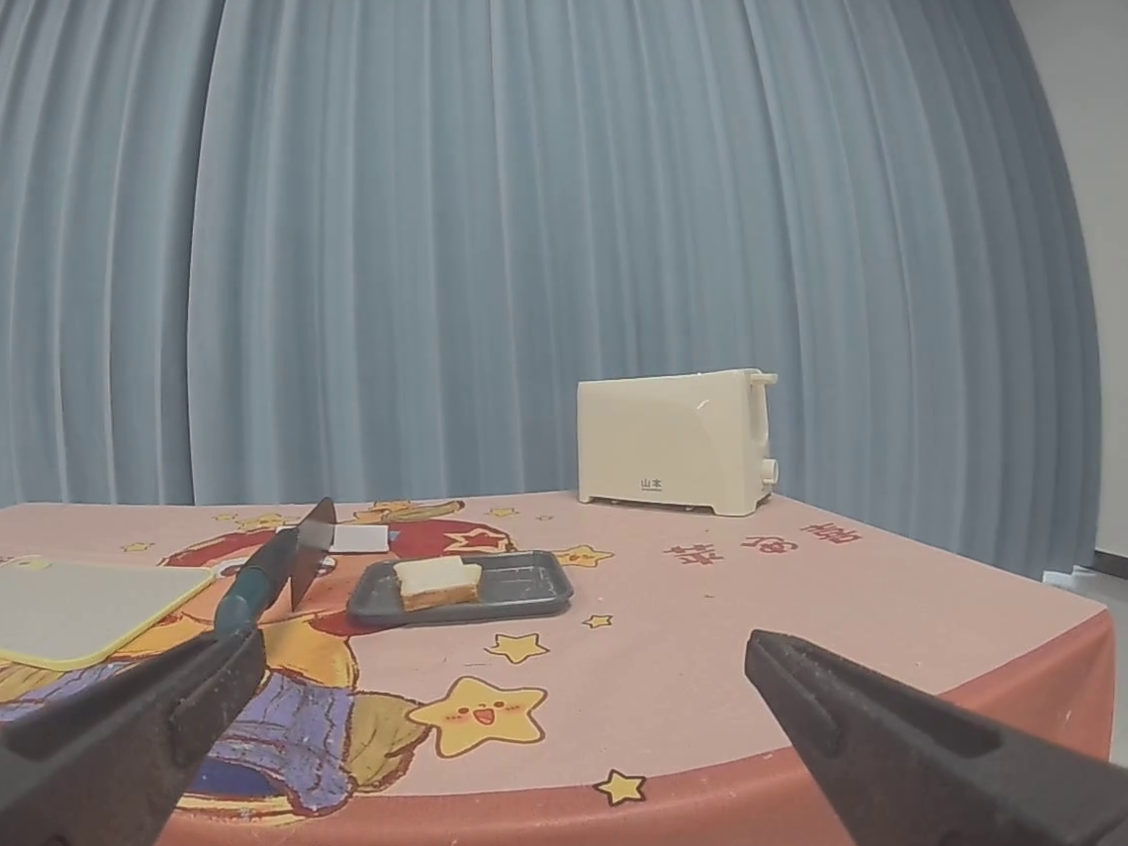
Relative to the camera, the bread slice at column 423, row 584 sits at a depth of 33.4cm.
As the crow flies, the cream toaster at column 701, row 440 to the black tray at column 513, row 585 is 28.6cm.
